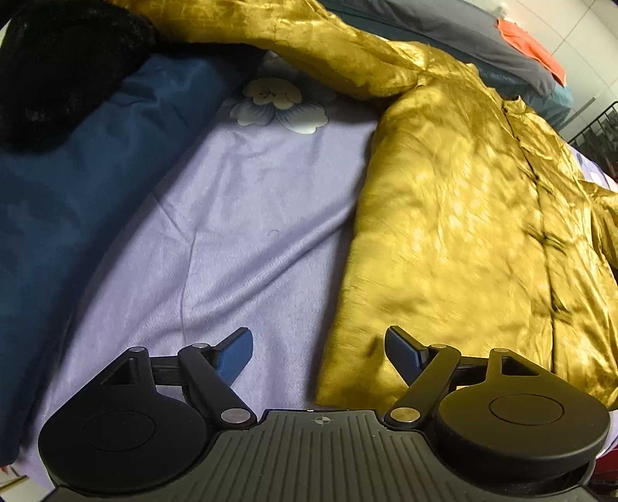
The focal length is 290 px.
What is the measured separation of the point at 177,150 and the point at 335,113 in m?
0.164

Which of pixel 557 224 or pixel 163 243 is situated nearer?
pixel 163 243

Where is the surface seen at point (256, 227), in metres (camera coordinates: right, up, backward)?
(-0.044, 0.025, -0.205)

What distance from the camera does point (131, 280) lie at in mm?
172

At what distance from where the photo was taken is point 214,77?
19.1 cm

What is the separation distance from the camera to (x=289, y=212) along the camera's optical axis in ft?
0.705

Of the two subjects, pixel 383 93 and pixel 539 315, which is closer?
pixel 539 315

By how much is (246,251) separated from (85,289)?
129mm

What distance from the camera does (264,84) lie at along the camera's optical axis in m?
0.267

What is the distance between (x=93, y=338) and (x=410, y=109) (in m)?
0.342

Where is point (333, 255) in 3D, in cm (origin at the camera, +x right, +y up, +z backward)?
(1.2, 0.5, -21.0)

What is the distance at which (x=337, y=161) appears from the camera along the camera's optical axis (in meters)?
0.243

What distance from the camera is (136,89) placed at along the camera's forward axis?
153mm

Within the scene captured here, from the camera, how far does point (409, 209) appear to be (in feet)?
0.640

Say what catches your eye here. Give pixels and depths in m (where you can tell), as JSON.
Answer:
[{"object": "lavender bed sheet", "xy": [240, 239], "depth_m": 0.199}, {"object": "dark blue cloth", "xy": [69, 192]}, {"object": "black fuzzy garment", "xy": [58, 69]}, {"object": "orange cloth", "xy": [529, 42]}, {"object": "shiny gold jacket", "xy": [463, 212], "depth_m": 0.225}]

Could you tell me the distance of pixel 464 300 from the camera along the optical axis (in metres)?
0.196

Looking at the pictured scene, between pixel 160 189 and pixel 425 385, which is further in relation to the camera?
pixel 160 189

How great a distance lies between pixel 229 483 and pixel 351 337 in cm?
12.9
